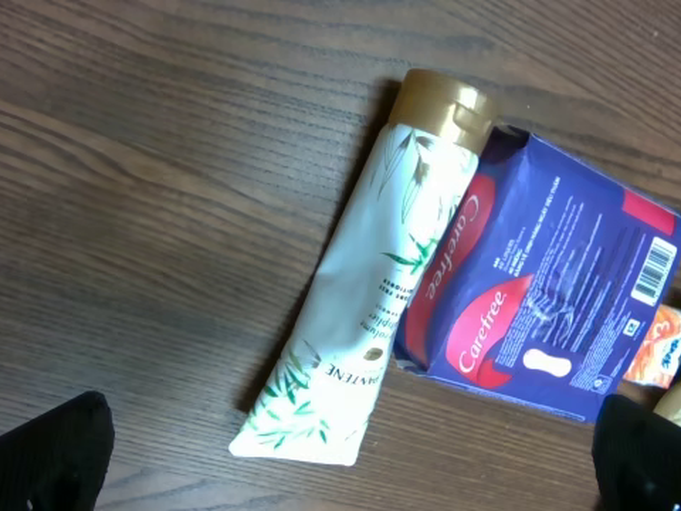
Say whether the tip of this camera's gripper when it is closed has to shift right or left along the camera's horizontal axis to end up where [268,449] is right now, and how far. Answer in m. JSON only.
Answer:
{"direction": "left", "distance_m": 0.038}

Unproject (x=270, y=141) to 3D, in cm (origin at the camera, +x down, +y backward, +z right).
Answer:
(-5.7, -22.9, -3.5)

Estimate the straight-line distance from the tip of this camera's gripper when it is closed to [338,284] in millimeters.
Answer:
127

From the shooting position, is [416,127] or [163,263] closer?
[416,127]

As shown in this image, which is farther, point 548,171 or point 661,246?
point 661,246

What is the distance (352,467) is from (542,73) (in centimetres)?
25.5

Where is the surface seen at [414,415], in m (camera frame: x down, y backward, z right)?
(0.098, -0.281, 0.046)

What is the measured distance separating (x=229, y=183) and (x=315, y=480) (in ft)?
0.593

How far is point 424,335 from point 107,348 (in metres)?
0.158

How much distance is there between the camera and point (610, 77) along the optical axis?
26.4cm

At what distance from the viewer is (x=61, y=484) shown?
80mm

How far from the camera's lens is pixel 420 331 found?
8.56 inches

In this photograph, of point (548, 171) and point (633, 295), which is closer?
point (548, 171)

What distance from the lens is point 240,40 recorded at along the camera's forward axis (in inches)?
8.54

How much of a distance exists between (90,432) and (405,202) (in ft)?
0.491

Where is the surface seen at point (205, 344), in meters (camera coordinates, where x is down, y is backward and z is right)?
(0.047, -0.243, -0.071)

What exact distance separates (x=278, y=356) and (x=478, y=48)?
0.197 meters

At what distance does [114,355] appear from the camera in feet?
0.767

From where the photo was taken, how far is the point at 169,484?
255 mm

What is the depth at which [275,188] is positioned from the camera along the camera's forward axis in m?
0.234

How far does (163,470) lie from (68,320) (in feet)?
0.320

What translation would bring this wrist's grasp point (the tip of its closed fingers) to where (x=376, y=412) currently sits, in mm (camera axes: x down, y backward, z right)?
(60, -179, 21)

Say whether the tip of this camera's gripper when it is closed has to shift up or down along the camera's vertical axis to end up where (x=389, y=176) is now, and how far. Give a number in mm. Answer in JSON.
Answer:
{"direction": "up", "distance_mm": 69}

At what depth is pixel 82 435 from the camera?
8.4 centimetres

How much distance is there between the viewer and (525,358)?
0.222m
